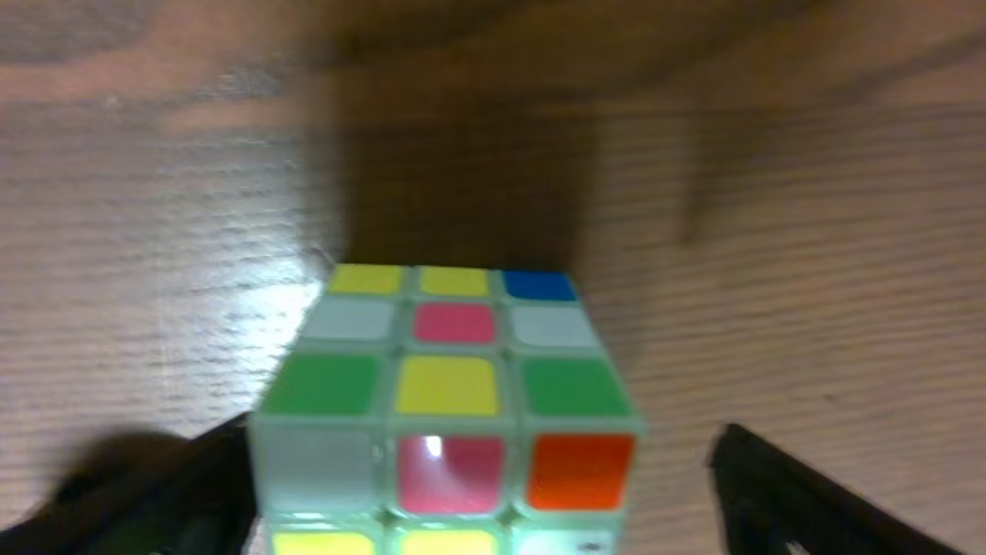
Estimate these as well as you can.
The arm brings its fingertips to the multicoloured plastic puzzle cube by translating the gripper 0.5 cm to the left, 2.4 cm up and 1.8 cm back.
